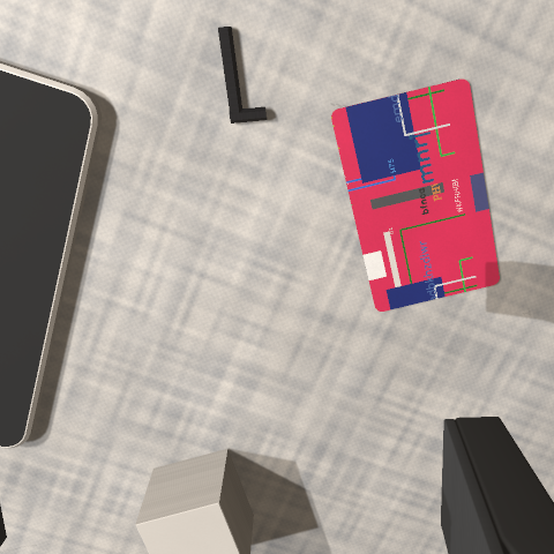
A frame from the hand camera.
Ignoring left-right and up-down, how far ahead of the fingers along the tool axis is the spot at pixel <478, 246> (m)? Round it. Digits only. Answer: 0.17
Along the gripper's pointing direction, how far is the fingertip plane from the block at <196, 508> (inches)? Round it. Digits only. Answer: 5
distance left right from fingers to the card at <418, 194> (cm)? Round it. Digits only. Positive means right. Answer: 5
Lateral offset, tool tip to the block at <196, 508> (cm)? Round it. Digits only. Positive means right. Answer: -3
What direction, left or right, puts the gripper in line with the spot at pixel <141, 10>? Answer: left
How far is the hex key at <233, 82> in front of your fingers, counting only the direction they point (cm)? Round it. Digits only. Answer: 16
